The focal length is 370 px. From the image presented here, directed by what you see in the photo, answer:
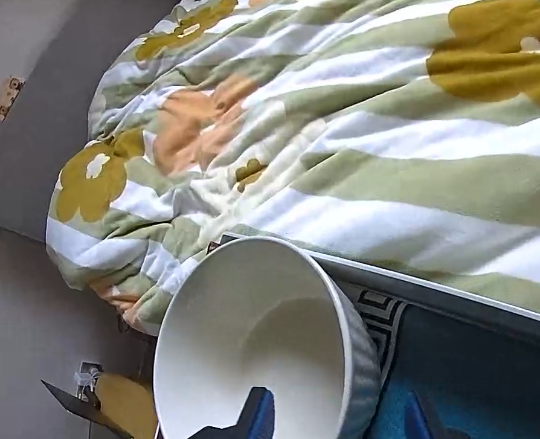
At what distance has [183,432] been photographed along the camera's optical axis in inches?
5.91

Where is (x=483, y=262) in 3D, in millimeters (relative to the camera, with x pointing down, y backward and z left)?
(32, -289, -188)

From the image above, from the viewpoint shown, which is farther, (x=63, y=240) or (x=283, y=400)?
(x=63, y=240)

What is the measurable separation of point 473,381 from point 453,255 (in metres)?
0.21

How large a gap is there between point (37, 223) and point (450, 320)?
111.8 cm

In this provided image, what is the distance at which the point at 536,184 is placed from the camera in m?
0.27

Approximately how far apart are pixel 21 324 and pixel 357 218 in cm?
103.3

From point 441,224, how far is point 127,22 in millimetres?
1233

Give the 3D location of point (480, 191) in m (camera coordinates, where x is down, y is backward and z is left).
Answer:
(-0.034, -0.305, -0.191)

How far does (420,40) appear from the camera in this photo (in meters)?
0.45

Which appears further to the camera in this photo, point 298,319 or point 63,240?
point 63,240

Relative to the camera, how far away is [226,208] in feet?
1.96

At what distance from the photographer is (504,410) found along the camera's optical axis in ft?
0.35

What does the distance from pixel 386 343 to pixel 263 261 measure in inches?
2.63

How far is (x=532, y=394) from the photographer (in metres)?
0.10

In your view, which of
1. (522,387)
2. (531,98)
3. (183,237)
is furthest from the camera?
(183,237)

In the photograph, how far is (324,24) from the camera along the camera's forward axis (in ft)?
2.06

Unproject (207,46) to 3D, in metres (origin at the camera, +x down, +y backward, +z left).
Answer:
(-0.413, -0.804, 0.159)

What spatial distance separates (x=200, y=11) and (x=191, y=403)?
44.09 inches

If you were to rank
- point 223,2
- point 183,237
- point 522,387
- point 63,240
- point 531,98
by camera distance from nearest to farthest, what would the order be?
point 522,387 → point 531,98 → point 183,237 → point 63,240 → point 223,2

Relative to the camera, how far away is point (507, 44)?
364 mm

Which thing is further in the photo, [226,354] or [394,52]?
[394,52]

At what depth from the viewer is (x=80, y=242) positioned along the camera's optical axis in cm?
75.7
